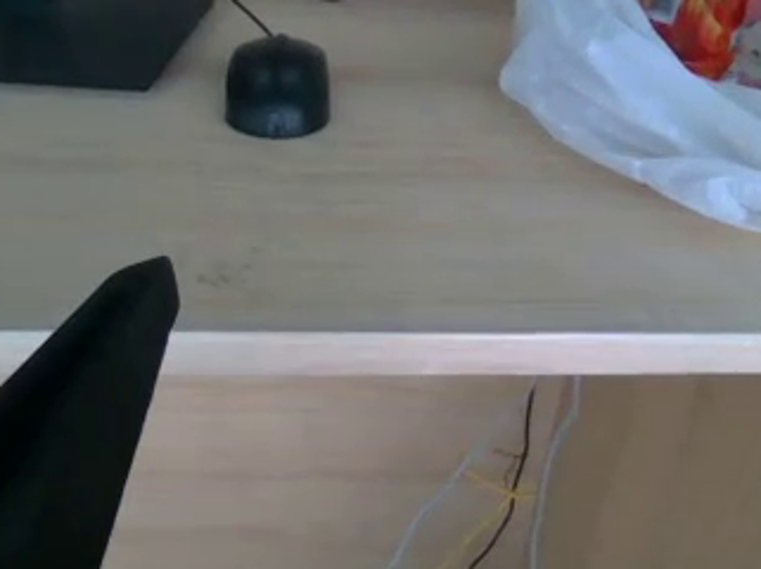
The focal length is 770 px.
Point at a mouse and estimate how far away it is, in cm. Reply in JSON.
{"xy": [276, 69], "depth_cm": 36.3}
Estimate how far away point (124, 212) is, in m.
0.30
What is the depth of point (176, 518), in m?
0.98
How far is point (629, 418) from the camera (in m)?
0.71
